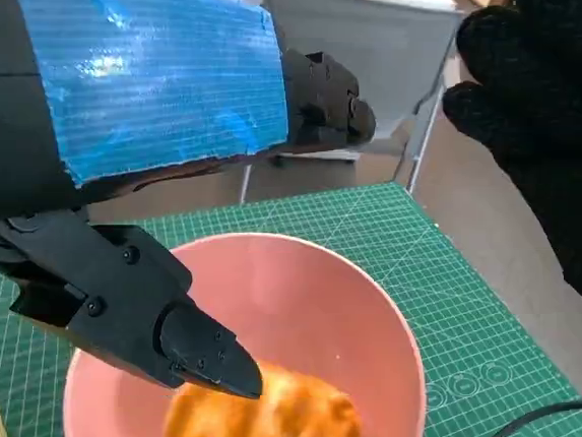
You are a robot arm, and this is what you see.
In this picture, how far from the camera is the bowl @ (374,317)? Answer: Roughly 29 cm.
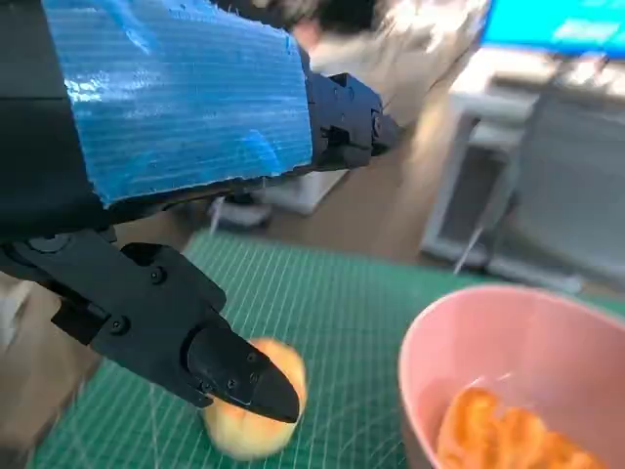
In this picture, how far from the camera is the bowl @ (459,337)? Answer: Roughly 28 cm.
